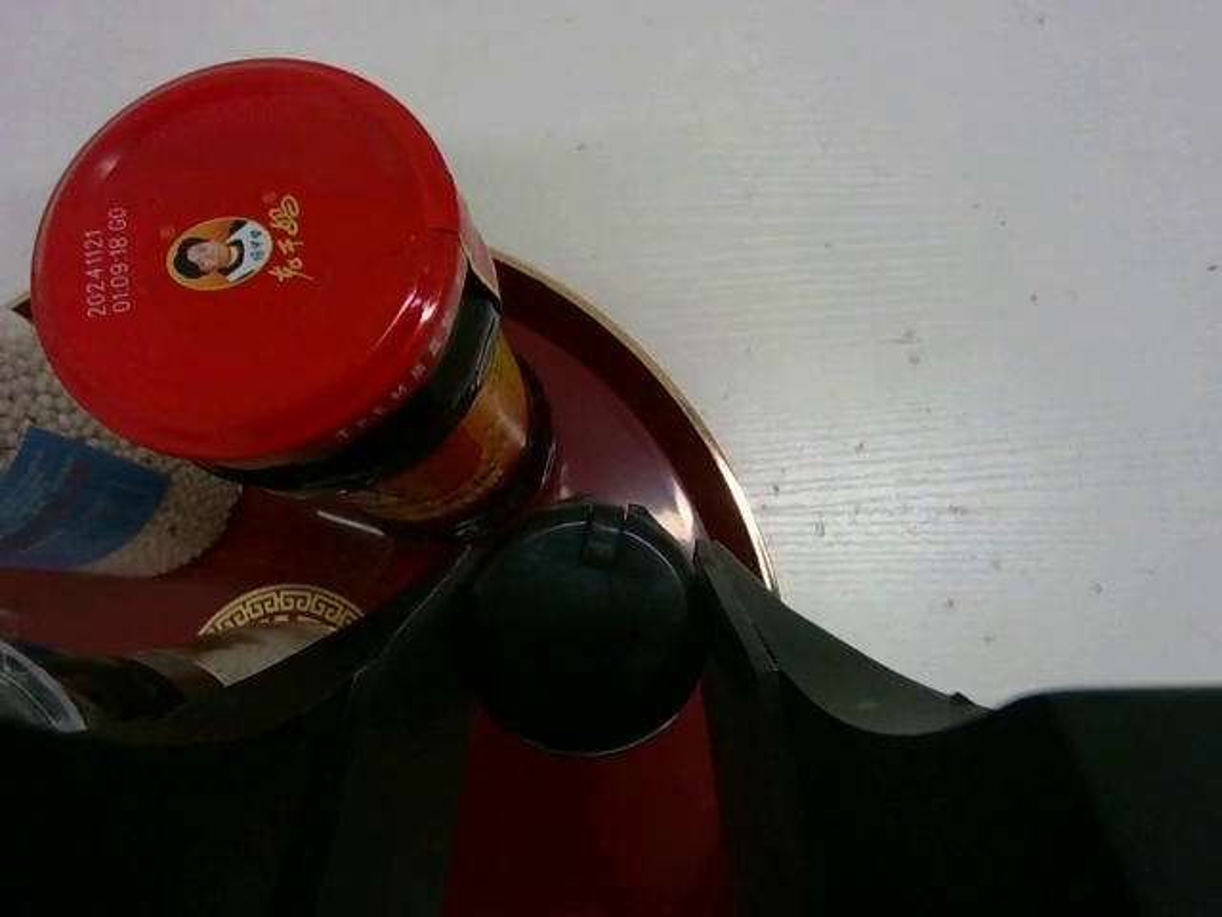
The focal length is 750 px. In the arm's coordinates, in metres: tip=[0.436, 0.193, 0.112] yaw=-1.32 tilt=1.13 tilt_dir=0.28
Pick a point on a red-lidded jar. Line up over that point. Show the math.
Red-lidded jar: at (258, 258)
Spot straight below the gripper: (589, 562)
Offset right in the picture ≈ -0.044 m
Offset up in the picture ≈ 0.039 m
Picture right, in the arm's axes = (cos(yaw), sin(yaw)) = (cos(-1.32), sin(-1.32)) = (0.248, -0.969)
Picture up, in the arm's axes = (-sin(yaw), cos(yaw)) = (0.969, 0.248)
Move = offset right × picture right + offset up × picture up = -0.044 × (0.248, -0.969) + 0.039 × (0.969, 0.248) = (0.027, 0.052) m
New position = tip + move = (0.436, 0.193) + (0.027, 0.052) = (0.463, 0.245) m
Distance to move = √(0.027² + 0.052²) = 0.059 m
Lined up before the move (within 0.02 m)? 0.059 ≥ 0.02, so no
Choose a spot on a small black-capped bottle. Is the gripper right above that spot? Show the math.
Small black-capped bottle: at (583, 640)
Spot straight below the gripper: (589, 562)
Offset right in the picture ≈ 0.001 m
Offset up in the picture ≈ -0.016 m
Picture right, in the arm's axes = (cos(yaw), sin(yaw)) = (cos(-1.32), sin(-1.32)) = (0.248, -0.969)
Picture up, in the arm's axes = (-sin(yaw), cos(yaw)) = (0.969, 0.248)
Move = offset right × picture right + offset up × picture up = 0.001 × (0.248, -0.969) + (-0.016) × (0.969, 0.248) = (-0.015, -0.005) m
New position = tip + move = (0.436, 0.193) + (-0.015, -0.005) = (0.421, 0.188) m
Distance to move = √((-0.015)² + (-0.005)²) = 0.016 m
Lined up (within 0.02 m)? 0.016 < 0.02, so yes
